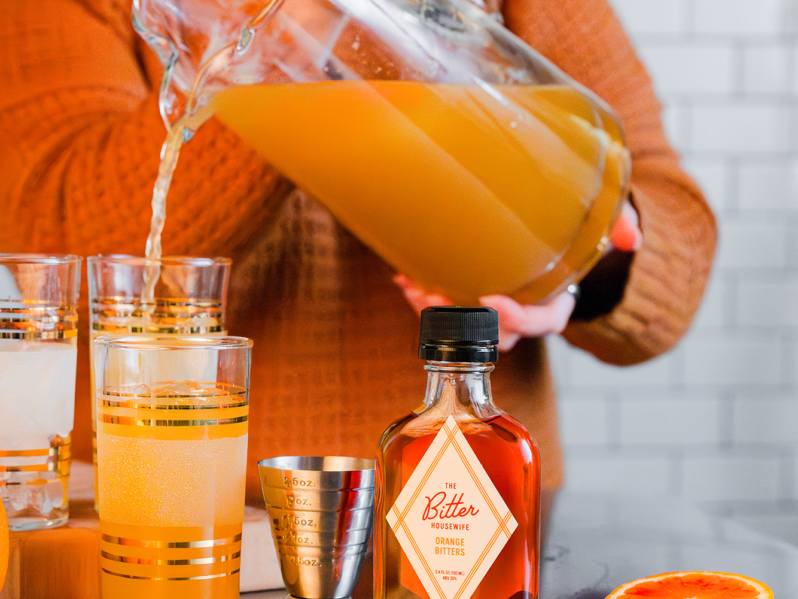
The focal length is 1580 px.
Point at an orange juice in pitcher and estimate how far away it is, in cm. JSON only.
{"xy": [441, 174], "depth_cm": 76.4}
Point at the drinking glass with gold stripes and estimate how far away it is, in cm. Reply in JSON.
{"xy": [170, 480], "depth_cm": 65.4}
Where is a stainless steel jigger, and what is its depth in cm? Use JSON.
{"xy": [319, 536], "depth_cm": 66.6}
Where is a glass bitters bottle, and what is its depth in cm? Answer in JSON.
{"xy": [456, 504], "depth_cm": 64.8}
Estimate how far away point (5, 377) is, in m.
0.738
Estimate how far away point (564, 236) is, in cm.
79.9
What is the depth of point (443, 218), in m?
0.785
